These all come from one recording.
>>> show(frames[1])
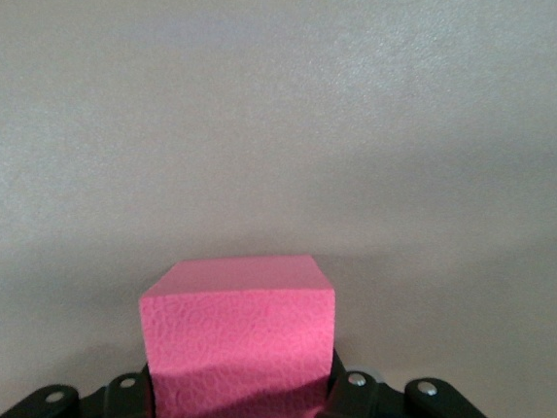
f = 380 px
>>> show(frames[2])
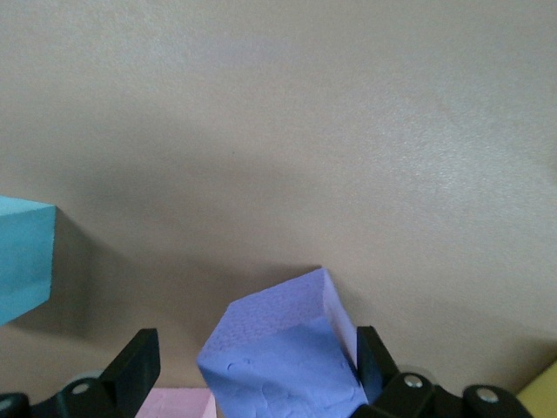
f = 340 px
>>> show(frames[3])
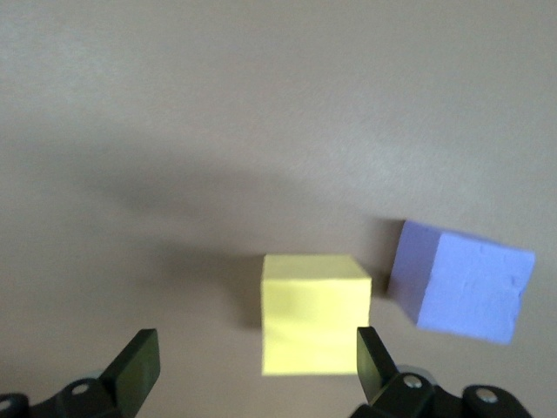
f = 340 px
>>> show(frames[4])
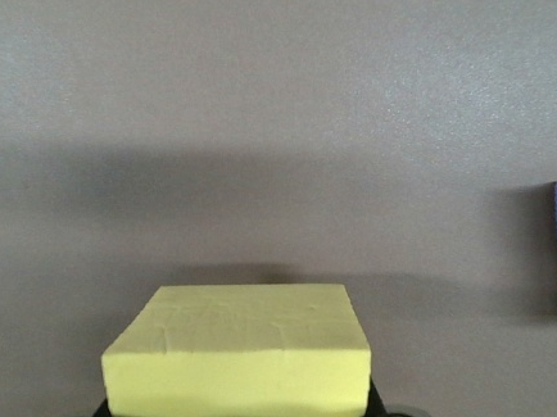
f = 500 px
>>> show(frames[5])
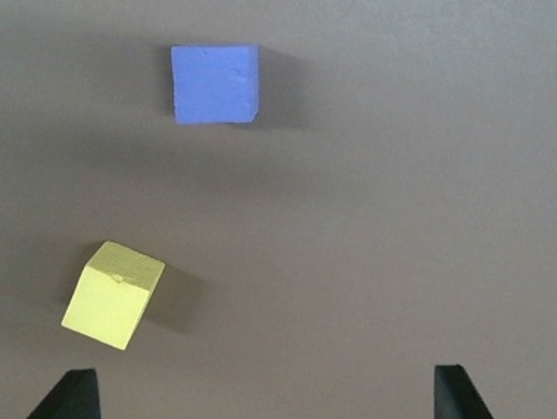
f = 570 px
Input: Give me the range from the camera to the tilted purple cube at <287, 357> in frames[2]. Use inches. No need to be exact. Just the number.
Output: 5
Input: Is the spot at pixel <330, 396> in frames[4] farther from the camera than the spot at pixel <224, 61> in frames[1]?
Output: No.
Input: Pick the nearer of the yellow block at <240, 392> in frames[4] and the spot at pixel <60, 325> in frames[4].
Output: yellow block at <240, 392> in frames[4]
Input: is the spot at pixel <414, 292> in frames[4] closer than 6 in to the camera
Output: No.
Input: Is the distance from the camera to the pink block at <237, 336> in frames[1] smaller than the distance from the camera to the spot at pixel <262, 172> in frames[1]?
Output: Yes.
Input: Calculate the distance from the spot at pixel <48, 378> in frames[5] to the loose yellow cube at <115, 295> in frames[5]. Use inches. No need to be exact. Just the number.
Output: 7
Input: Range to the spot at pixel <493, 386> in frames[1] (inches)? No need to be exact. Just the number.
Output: 7
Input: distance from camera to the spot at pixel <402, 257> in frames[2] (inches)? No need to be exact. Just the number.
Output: 7
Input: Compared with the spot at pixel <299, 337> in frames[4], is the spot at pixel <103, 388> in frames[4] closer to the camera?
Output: No.
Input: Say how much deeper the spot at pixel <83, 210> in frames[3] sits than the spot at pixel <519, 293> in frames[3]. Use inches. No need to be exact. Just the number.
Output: 2
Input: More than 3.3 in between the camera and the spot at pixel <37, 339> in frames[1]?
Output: Yes.
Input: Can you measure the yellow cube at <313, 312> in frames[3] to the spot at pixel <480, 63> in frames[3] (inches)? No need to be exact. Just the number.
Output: 8
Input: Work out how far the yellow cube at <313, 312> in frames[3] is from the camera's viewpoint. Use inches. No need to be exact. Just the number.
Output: 8
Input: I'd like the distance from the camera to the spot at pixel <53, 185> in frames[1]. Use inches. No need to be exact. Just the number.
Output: 7
